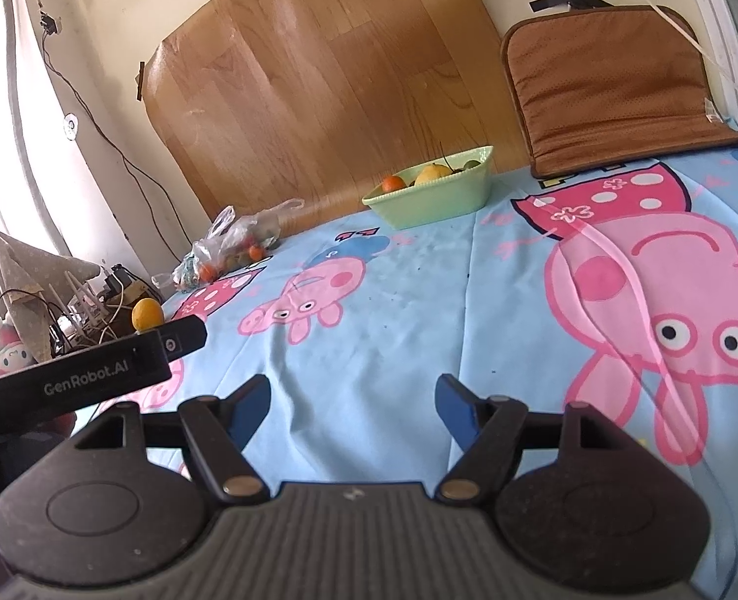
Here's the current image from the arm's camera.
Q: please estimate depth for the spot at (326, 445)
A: It's 21.3 centimetres away.
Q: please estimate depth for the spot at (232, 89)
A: It's 62.7 centimetres away.
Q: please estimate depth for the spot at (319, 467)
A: It's 20.0 centimetres away.
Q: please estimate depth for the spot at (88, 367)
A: It's 10.7 centimetres away.
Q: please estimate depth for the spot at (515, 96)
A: It's 49.4 centimetres away.
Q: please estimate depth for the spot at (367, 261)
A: It's 43.1 centimetres away.
